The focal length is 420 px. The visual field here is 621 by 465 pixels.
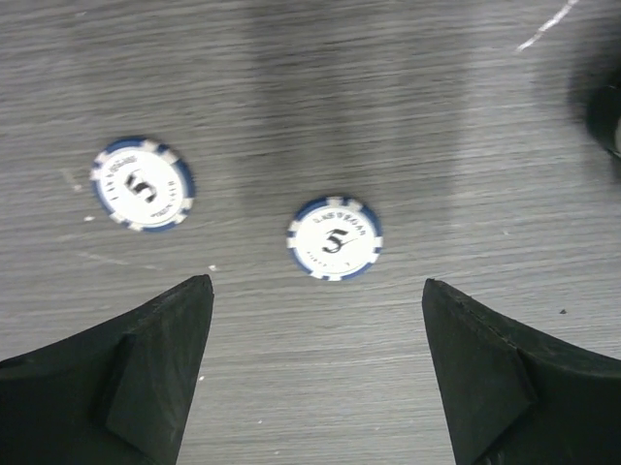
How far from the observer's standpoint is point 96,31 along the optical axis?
145mm

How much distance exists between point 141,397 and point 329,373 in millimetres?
143

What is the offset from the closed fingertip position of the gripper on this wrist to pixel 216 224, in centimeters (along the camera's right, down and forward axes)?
(-4.1, -2.2, 3.1)

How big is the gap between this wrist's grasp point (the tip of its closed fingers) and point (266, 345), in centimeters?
7.9

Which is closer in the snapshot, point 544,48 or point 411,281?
point 544,48

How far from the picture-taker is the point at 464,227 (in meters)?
0.176

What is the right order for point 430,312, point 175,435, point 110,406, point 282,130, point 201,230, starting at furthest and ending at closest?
point 201,230 > point 282,130 > point 430,312 > point 175,435 > point 110,406

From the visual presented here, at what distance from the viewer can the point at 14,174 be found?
0.567 feet

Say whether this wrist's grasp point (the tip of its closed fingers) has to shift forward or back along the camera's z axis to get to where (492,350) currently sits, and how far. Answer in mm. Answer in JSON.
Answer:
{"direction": "back", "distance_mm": 62}

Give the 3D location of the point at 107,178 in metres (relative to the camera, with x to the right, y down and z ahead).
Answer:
(-0.081, -0.021, 0.169)

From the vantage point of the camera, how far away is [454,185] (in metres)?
0.167

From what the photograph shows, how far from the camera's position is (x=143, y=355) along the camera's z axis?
9.4 centimetres

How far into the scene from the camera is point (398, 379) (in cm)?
22.2

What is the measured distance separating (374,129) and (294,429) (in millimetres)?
181

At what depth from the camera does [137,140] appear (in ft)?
0.528

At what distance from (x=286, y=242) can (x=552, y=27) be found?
0.126 meters

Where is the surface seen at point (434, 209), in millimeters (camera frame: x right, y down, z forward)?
(51, -9, 173)

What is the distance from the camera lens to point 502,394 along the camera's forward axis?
0.082m

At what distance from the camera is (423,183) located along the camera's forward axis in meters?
0.167

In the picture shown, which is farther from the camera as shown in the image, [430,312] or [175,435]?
[430,312]

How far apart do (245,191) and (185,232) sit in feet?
0.110

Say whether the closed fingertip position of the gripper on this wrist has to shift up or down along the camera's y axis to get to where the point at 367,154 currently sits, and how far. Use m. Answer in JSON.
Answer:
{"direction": "up", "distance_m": 0.049}

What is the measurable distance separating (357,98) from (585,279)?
0.439ft

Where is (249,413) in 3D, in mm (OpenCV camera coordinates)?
(-34, 103, 240)

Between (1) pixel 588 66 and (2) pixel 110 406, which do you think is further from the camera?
(1) pixel 588 66

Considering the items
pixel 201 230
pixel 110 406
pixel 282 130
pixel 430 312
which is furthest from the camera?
pixel 201 230

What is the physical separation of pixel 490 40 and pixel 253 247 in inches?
4.77
